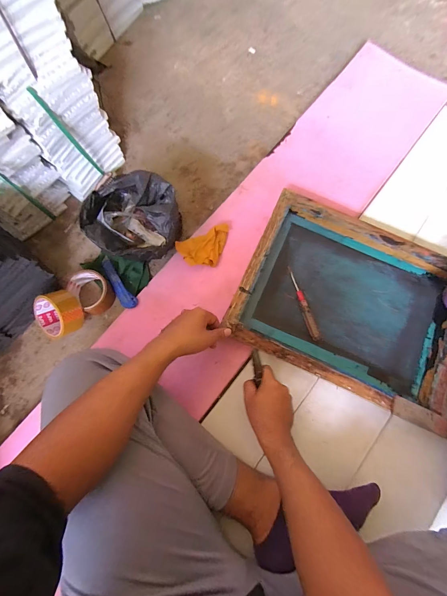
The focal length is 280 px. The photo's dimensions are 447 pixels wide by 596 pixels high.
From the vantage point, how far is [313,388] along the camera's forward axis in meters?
0.571

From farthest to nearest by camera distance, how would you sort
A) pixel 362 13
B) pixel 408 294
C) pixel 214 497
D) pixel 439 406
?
pixel 362 13 → pixel 408 294 → pixel 439 406 → pixel 214 497

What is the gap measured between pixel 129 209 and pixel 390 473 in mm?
724

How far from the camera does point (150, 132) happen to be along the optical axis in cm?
72.1

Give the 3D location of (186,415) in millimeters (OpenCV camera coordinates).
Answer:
(-64, 204, 483)

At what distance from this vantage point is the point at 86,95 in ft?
1.783

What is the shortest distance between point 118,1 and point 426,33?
0.851 m

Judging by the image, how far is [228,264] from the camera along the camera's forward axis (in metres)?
0.626

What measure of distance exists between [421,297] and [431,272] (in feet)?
0.196

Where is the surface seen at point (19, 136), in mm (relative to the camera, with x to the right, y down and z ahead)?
(-363, -287, 495)

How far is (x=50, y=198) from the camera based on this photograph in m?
0.629

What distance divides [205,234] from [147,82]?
1.588ft

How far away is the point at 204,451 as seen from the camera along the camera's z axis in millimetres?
472

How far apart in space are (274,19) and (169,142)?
0.488 meters

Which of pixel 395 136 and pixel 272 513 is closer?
pixel 272 513

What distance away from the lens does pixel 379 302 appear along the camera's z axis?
0.618 m

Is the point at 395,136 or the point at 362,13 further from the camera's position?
the point at 362,13

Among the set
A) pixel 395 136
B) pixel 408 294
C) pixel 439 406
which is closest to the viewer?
pixel 439 406

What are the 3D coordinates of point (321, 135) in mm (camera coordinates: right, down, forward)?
(244, -404, 693)

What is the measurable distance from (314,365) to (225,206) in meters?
0.406

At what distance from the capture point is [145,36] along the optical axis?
2.559ft

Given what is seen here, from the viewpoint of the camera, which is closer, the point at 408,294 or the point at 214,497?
the point at 214,497

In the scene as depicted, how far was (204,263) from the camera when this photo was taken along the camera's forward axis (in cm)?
61.5
